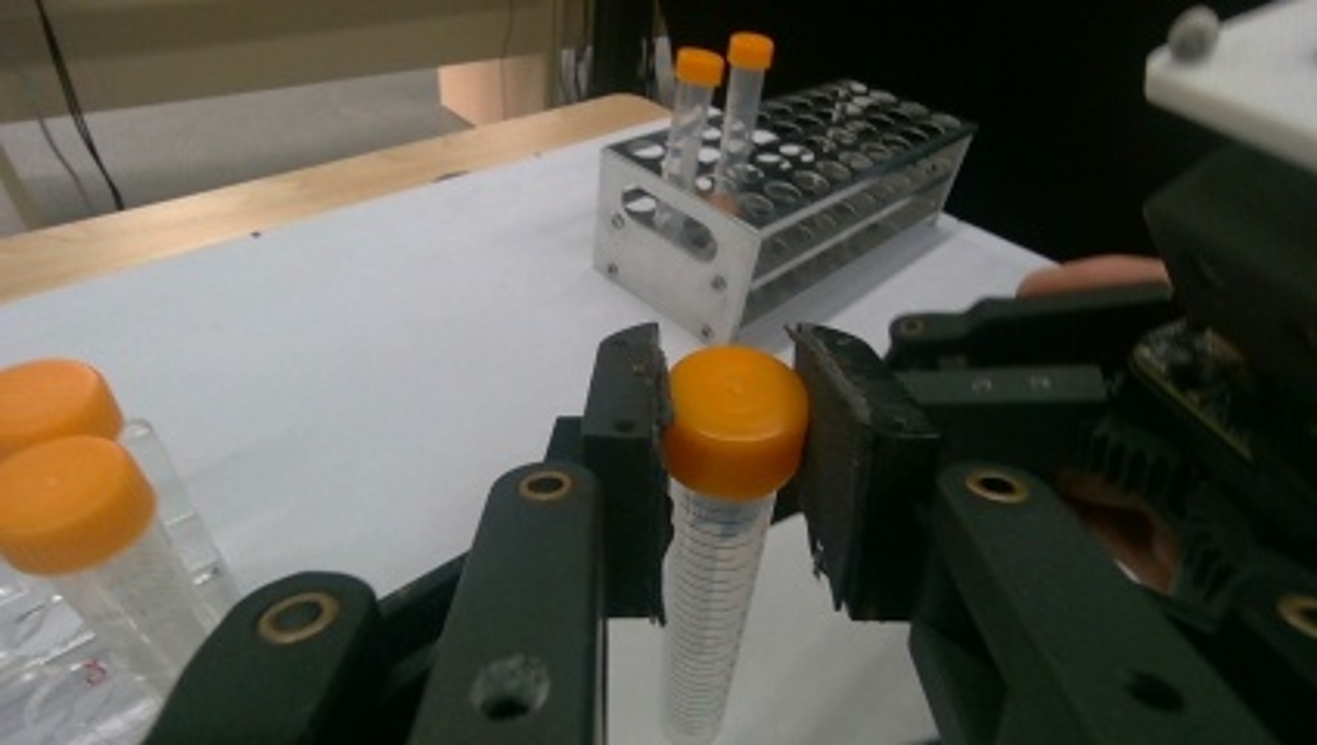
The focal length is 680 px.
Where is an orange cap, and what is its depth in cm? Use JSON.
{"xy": [76, 488], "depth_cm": 10.6}
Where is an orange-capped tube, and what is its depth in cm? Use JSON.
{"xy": [734, 439], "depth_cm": 9.3}
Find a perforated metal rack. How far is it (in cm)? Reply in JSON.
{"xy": [858, 156], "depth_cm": 37.3}
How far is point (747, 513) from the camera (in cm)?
9.8
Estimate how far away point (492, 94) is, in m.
1.960
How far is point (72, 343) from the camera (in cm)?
29.5
